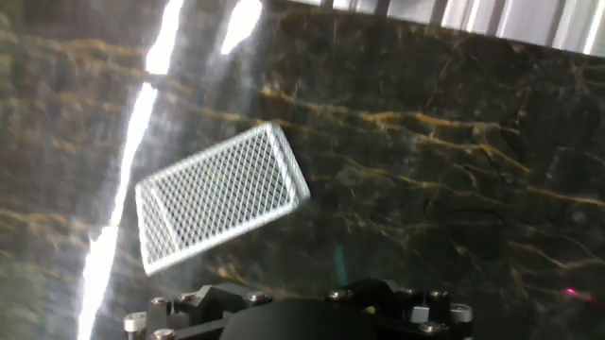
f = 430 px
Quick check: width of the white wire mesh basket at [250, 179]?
Around 67 mm
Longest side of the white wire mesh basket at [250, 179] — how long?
Around 129 mm
